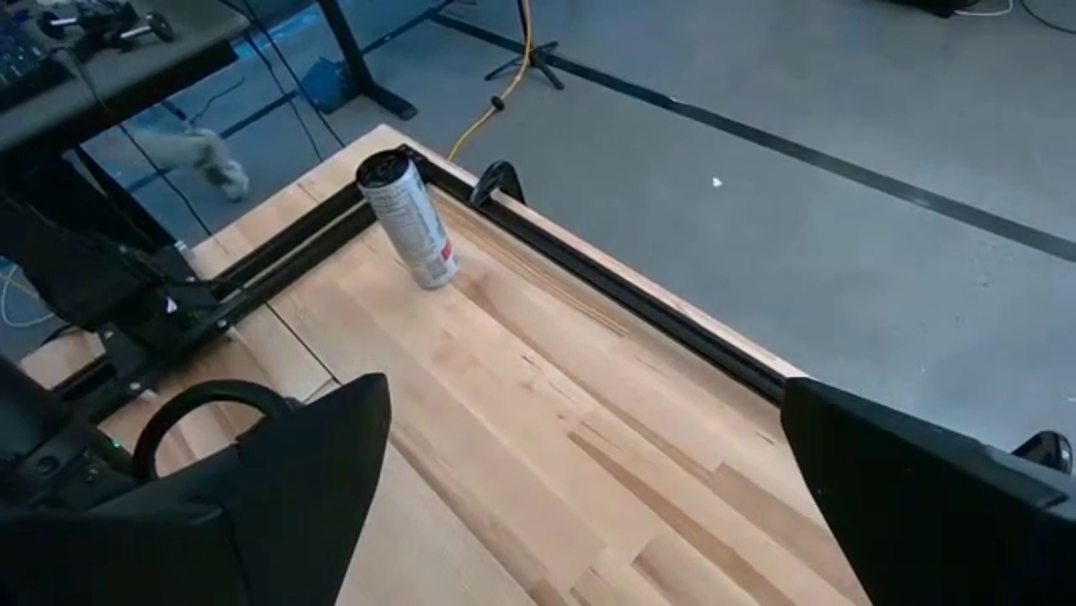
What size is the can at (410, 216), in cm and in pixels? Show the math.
Actual size: about 15.9 cm
Endpoints: (374, 156), (448, 280)
Size in pixels = sqrt((448 - 374)^2 + (280 - 156)^2) = 144 px
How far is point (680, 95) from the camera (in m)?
2.256
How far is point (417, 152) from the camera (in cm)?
78.2
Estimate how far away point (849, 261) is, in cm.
160.3
